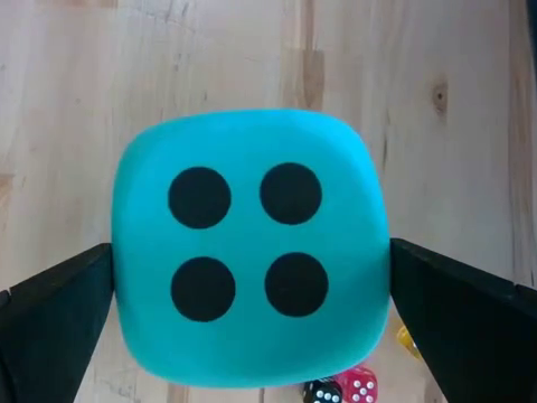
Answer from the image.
Tell me the gap between the fingertips and the teal die at pixel <251, 249>. Answer in centimeters. Answer in a sentence.

The distance from the fingertips to the teal die at pixel <251, 249> is 1.1 cm.

